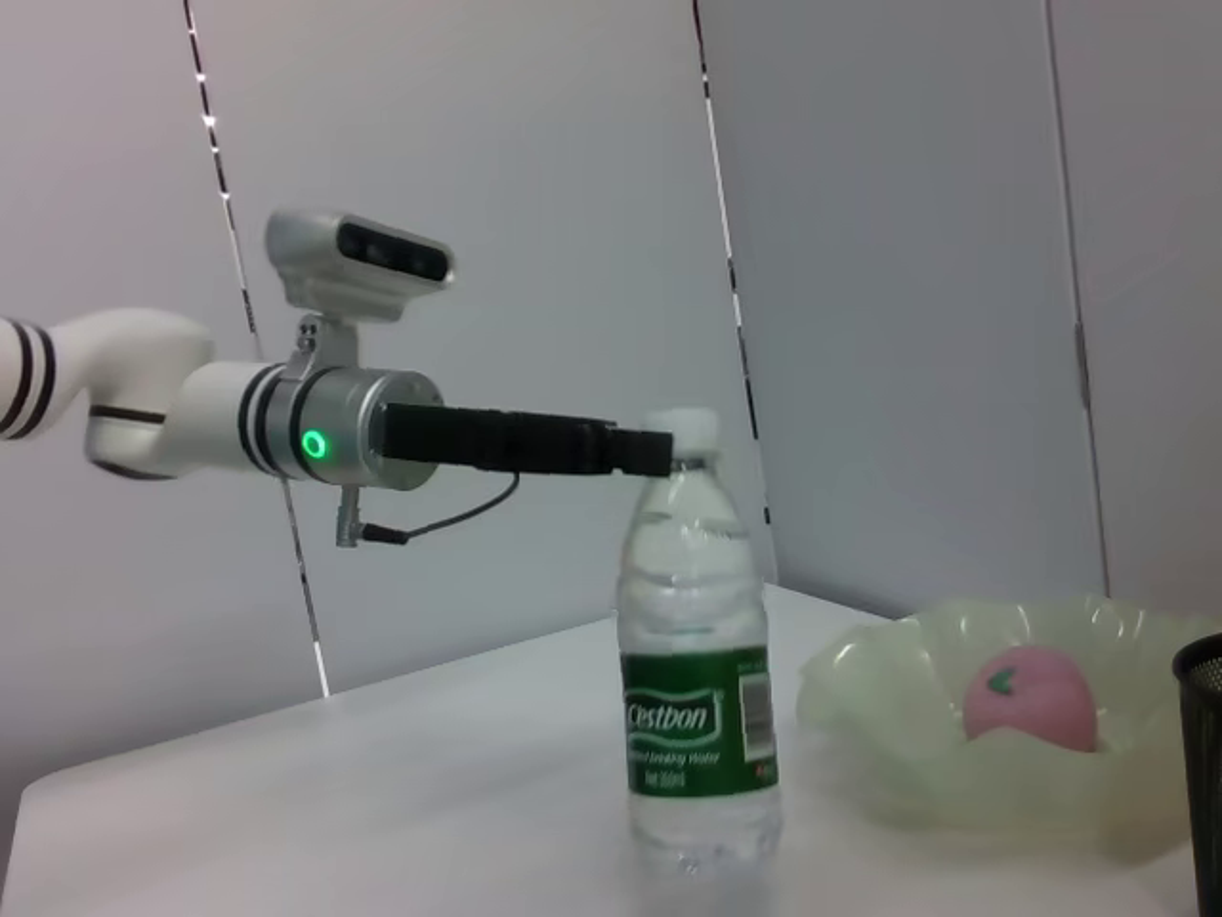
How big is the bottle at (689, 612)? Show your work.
Real size ~ 18.7 cm
Opposite edges: (675, 411), (709, 870)
Size in pixels = sqrt((709 - 675)**2 + (870 - 411)**2) = 460 px
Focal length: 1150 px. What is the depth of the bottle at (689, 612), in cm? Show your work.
Distance = focal length * real size / size in pixels = 1150 * 18.7 / 460 = 46.8 cm
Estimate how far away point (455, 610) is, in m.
0.953
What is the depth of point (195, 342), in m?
0.579
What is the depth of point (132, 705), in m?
0.869
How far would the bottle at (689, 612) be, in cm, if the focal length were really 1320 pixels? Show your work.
Distance = focal length * real size / size in pixels = 1320 * 18.7 / 460 = 53.7 cm
